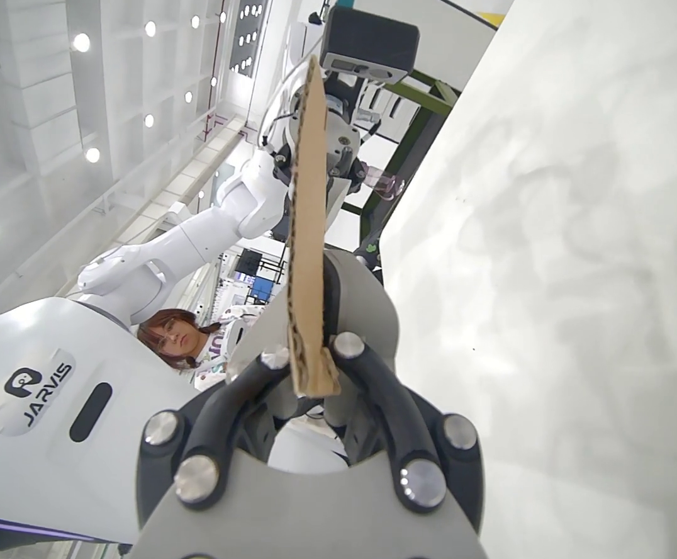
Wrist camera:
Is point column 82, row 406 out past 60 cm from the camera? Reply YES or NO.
NO
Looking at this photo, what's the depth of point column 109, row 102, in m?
4.040 m
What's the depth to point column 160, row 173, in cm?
570.5 cm
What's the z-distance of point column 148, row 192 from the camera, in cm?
563.3 cm
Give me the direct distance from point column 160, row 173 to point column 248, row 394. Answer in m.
7.011 m
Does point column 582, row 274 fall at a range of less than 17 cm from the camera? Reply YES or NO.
NO
